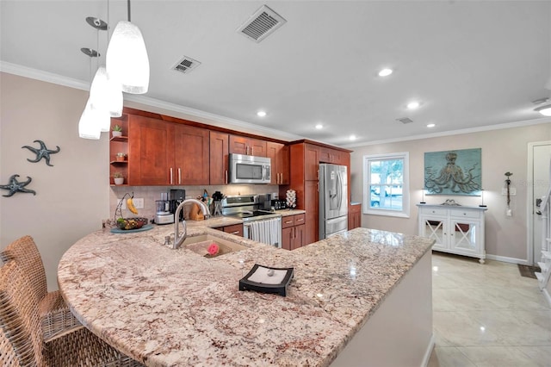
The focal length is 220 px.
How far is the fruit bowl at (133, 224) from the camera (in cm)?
218.8
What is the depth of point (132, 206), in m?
2.54
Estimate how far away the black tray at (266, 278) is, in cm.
88.4
